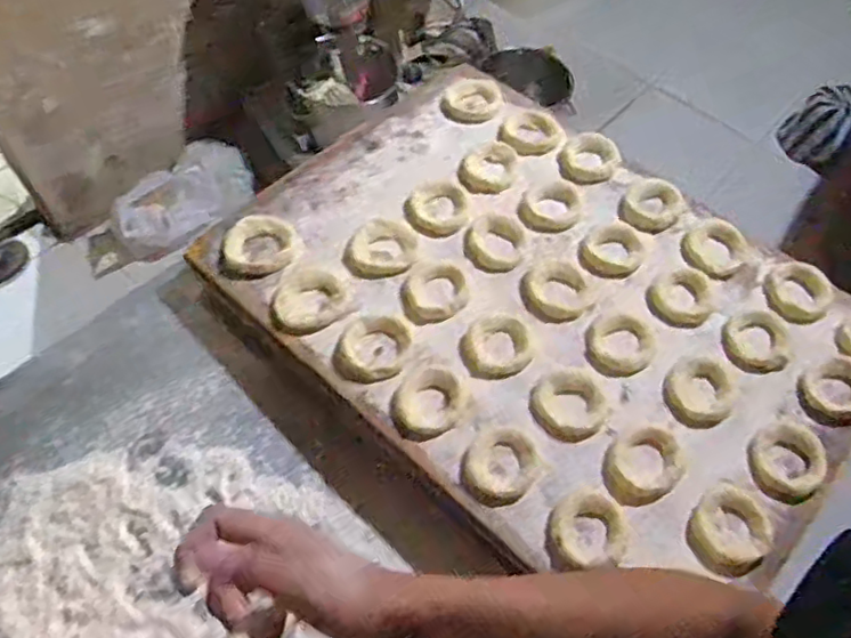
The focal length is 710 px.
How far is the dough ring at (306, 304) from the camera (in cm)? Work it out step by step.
Edge pixels: (269, 305), (354, 305)
Physical size: about 8.0 cm
Size in the image = 354 - 269 = 85 px
Depth = focal length * physical size / size in the image = 710 * 8.0 / 85 = 66.8 cm
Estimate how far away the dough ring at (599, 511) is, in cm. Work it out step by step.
Edge pixels: (546, 530), (628, 530)
Physical size: about 6.5 cm
Size in the image = 628 - 546 = 82 px
Depth = focal length * physical size / size in the image = 710 * 6.5 / 82 = 56.3 cm
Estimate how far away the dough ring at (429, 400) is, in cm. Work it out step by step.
Edge pixels: (390, 404), (467, 404)
Physical size: about 6.6 cm
Size in the image = 467 - 390 = 77 px
Depth = focal length * physical size / size in the image = 710 * 6.6 / 77 = 60.9 cm
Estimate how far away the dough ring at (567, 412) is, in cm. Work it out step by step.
Edge pixels: (529, 406), (608, 406)
Physical size: about 6.8 cm
Size in the image = 608 - 529 = 79 px
Depth = focal length * physical size / size in the image = 710 * 6.8 / 79 = 61.1 cm
